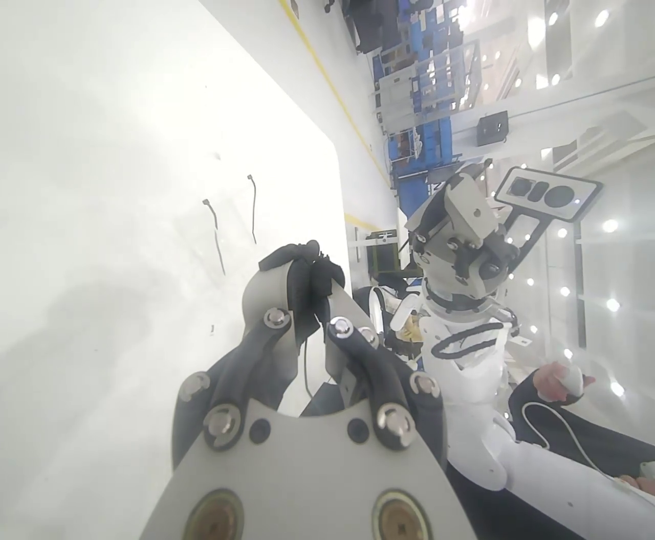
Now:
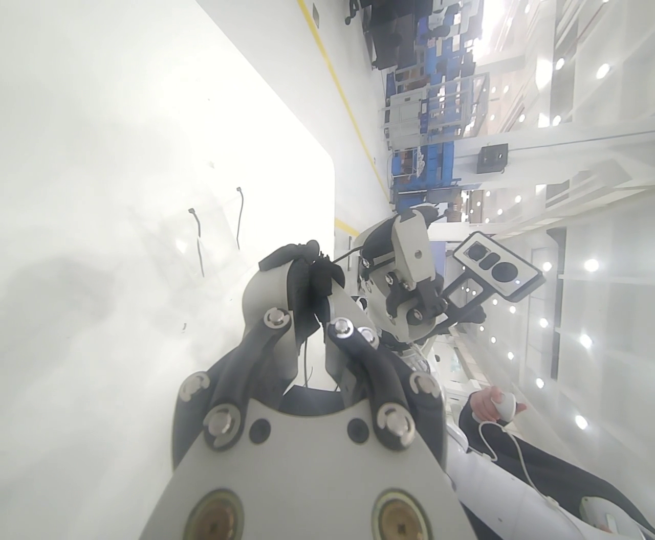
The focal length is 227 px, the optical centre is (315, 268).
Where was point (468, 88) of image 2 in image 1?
[458, 59]
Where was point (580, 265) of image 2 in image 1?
[598, 227]
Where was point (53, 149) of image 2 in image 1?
[60, 146]
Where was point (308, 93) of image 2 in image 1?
[296, 87]
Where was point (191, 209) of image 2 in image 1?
[206, 201]
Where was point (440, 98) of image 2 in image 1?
[430, 74]
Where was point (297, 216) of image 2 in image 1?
[307, 205]
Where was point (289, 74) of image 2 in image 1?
[275, 70]
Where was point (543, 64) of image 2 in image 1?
[535, 22]
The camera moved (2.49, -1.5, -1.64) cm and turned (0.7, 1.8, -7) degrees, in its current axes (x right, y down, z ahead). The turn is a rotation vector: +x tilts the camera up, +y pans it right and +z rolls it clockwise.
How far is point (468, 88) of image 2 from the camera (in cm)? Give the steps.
In image 1: (458, 59)
Lens distortion: small
Corrected for the turn = (458, 59) rotated by (-0.7, -1.8, 7) degrees = (470, 86)
Shift in x = 470 − 468 = 2 px, too small to triangulate
Depth ≈ 414.9 cm
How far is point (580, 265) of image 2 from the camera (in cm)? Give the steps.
In image 1: (598, 227)
Lens distortion: small
Corrected for the turn = (598, 227) rotated by (-0.7, -1.8, 7) degrees = (583, 264)
Shift in x = 583 − 580 = 3 px, too small to triangulate
Depth ≈ 398.4 cm
